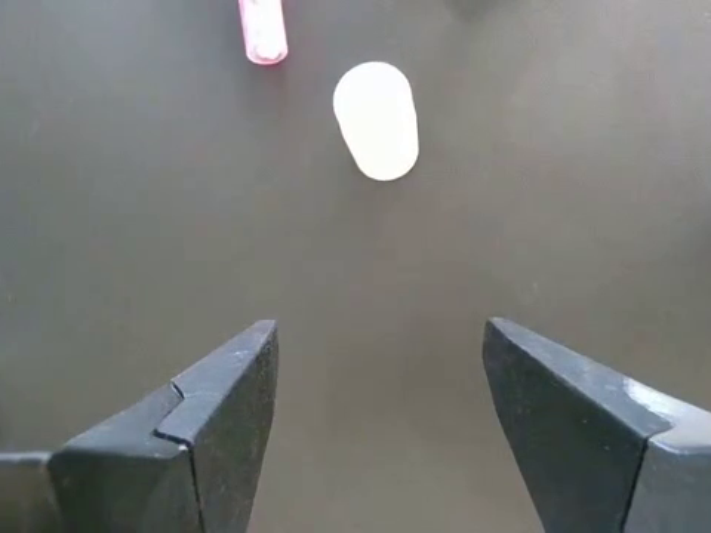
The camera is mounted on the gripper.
Which way should you move, and how far in each direction, so you point directly at the white bottle @ <374, 105>? (Unit: centimetres) Positive means right and down.
(+0, -5)
Straight-line distance, gripper fingertips to the pink bottle @ <271, 45>? (Unit: centimetres)
21
What's the distance to the white bottle @ <374, 105> from the camera position? (Unit: centimetres)
19
